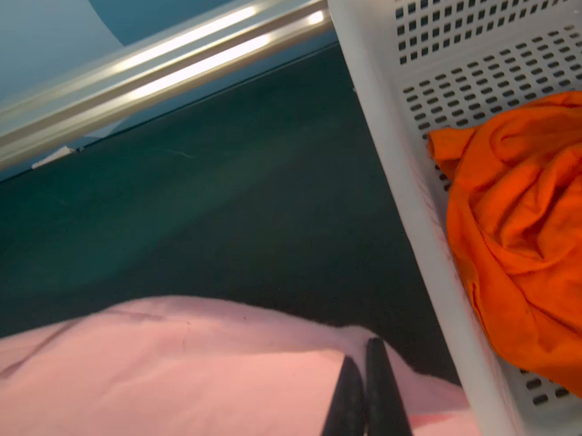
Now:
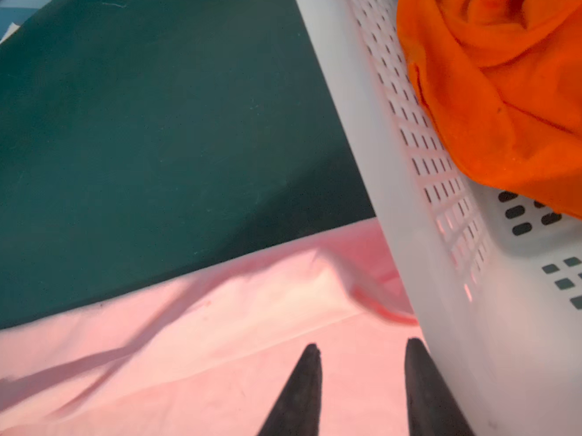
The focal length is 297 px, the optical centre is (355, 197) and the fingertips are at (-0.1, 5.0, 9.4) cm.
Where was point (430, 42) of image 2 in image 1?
[475, 256]
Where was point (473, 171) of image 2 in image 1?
[505, 354]
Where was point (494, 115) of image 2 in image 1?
[522, 315]
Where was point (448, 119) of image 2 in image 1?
[487, 311]
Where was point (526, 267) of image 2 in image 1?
out of view
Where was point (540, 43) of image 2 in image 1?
[551, 266]
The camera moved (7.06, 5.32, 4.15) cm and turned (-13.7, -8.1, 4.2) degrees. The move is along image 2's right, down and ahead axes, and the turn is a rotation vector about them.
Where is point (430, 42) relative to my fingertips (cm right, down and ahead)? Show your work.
In image 1: (475, 256)
Lens distortion: small, but non-square pixels can throw off triangulation
Depth by eye ~ 15.0 cm
Right of the camera ~ 3.8 cm
Down from the camera ~ -7.3 cm
From the fingertips = (right, down, depth) - fingertips = (3.8, -7.3, 15.0) - (-0.1, 5.0, 9.4) = (3.9, -12.3, 5.6) cm
Between the fingers? no
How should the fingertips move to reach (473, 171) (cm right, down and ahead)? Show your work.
In image 1: (505, 354)
Lens distortion: small, but non-square pixels can throw off triangulation
Depth by eye ~ 14.8 cm
Right of the camera = (x - centre x) * depth / focal length = (473 - 355) * 14.8 / 297 = 5.9 cm
Down from the camera = (y - centre y) * depth / focal length = (171 - 197) * 14.8 / 297 = -1.3 cm
From the fingertips = (right, down, depth) - fingertips = (5.9, -1.3, 14.8) - (-0.1, 5.0, 9.4) = (6.0, -6.3, 5.4) cm
Between the fingers? no
